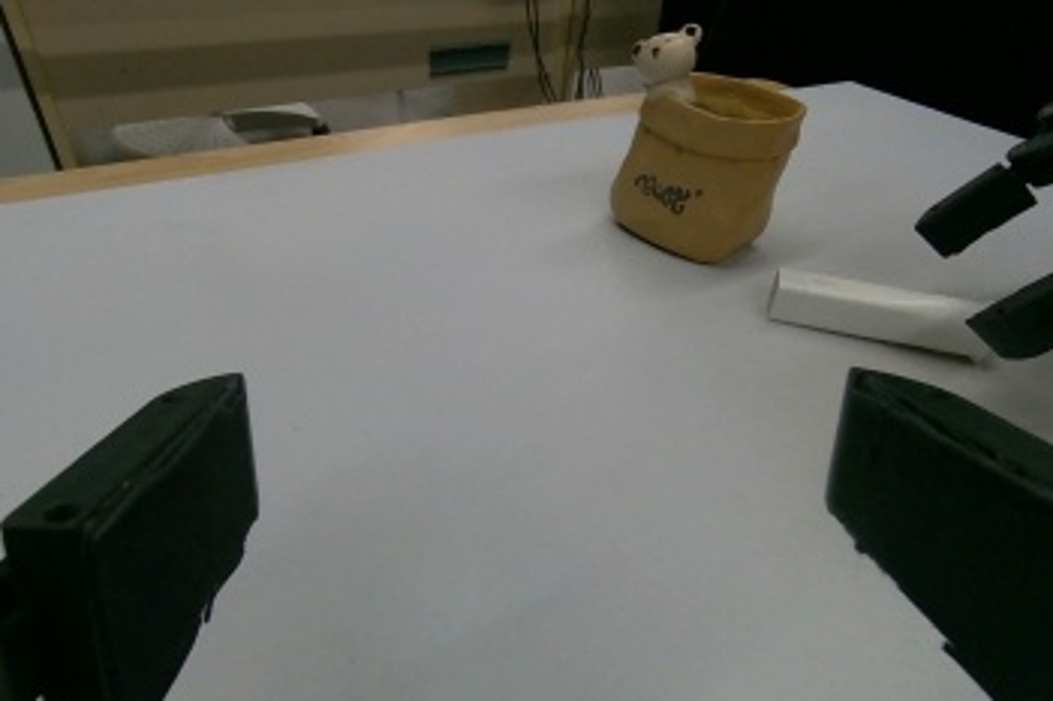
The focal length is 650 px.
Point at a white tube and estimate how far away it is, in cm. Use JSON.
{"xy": [846, 308], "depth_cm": 28.8}
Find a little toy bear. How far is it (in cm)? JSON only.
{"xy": [666, 52], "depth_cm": 30.7}
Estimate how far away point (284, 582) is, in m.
0.188
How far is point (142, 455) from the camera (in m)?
0.070
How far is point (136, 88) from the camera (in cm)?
127.3
